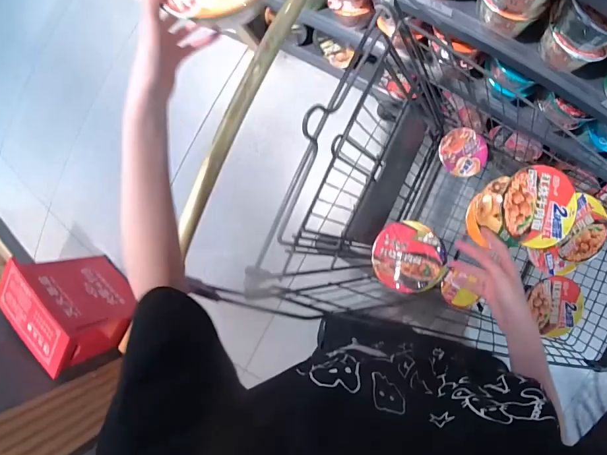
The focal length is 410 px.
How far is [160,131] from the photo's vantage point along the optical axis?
1.214 feet

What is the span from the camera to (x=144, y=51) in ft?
1.067

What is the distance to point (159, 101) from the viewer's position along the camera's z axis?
0.359 m

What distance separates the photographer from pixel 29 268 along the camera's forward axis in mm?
1181

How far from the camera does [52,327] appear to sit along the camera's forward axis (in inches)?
41.43

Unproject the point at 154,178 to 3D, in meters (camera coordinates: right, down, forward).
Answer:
(-0.144, -0.042, 0.369)

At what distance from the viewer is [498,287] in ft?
1.492

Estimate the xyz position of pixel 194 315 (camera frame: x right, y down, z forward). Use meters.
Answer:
(-0.108, 0.087, 0.381)

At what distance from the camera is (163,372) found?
39.0 centimetres

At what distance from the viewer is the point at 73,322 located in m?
1.126

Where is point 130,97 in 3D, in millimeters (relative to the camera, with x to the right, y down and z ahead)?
(-167, -114, 343)

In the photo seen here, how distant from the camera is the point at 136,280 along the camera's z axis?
386mm
